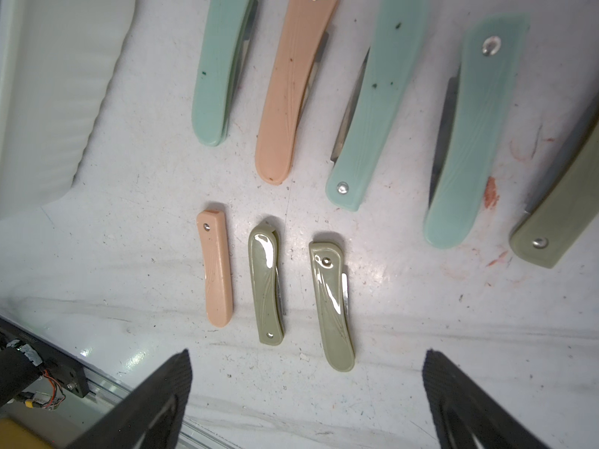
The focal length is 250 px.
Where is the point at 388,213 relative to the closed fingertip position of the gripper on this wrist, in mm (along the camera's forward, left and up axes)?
(50, -49, 56)

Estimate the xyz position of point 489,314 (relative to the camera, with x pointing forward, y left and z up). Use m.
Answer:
(0.146, -0.112, -0.050)

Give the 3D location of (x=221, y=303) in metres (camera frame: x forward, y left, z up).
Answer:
(0.204, 0.062, -0.059)

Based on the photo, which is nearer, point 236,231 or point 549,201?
point 549,201

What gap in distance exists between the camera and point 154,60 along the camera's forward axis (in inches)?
6.26

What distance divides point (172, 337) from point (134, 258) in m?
0.087

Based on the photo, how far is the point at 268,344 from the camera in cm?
20.7

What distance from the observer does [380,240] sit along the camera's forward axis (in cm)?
15.2

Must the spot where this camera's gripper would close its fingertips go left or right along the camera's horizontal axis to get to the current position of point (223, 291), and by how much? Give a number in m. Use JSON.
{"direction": "left", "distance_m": 0.062}

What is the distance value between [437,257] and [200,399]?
29.9 centimetres

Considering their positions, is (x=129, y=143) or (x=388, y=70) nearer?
(x=388, y=70)

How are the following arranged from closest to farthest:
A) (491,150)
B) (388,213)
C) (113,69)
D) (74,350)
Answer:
(491,150)
(388,213)
(113,69)
(74,350)

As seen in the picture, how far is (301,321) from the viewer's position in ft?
0.648

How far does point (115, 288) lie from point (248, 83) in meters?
0.247

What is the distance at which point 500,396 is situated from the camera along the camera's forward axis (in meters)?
0.163

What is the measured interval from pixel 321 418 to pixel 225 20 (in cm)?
29.0

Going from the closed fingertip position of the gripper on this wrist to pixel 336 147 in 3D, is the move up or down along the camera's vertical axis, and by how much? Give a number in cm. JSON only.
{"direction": "up", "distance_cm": 8.9}

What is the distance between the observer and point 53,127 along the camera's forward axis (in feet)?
0.513

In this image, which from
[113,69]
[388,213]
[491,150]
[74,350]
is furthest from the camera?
[74,350]

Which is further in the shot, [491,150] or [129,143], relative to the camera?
[129,143]

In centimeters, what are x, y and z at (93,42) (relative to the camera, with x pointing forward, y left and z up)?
(13.7, 11.0, 9.1)

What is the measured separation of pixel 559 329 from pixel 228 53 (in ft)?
0.747

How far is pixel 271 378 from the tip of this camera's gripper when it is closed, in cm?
16.6

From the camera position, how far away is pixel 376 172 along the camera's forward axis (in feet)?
0.456

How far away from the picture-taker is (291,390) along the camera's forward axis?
0.233 meters

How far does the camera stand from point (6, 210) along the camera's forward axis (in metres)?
0.176

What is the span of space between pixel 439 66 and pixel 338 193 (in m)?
0.071
